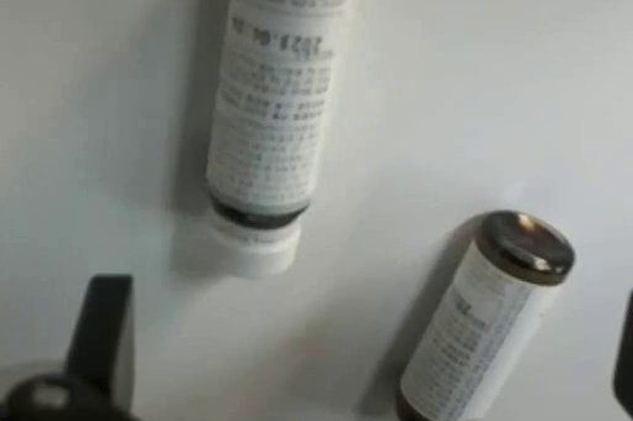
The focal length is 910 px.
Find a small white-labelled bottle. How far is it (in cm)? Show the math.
Pixel: (518, 261)
Endpoints: (429, 323), (514, 367)
Span in pixels = sqrt((514 - 429)^2 + (367 - 323)^2) = 96 px
Physical span ≈ 2.4 cm
Distance = focal length * physical span / span in pixels = 910 * 2.4 / 96 = 22.8 cm
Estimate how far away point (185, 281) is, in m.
0.23
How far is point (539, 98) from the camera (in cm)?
21.4
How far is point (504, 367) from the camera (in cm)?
23.8
